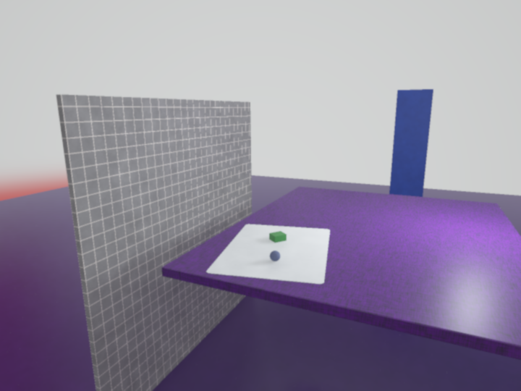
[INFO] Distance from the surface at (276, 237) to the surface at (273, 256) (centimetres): 15.7
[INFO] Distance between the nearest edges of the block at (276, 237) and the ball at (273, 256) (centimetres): 12.4
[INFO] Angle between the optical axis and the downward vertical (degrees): 77
